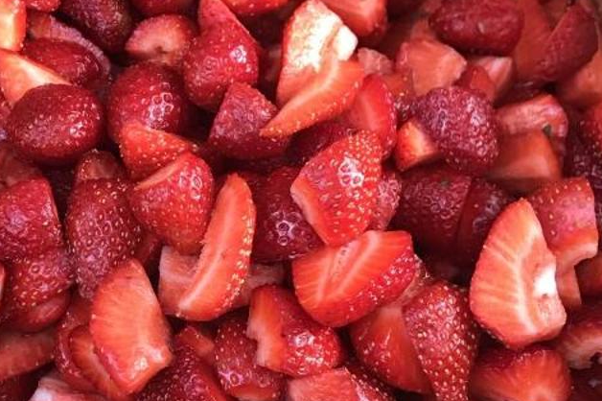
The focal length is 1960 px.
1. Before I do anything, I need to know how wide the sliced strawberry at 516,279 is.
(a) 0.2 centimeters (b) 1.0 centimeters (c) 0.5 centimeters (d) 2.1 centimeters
(d)
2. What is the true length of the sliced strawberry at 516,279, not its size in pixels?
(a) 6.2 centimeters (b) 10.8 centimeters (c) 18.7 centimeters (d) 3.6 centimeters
(d)
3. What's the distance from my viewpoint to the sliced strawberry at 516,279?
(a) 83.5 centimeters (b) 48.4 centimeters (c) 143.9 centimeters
(b)
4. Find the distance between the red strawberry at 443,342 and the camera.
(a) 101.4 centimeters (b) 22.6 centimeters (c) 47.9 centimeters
(c)
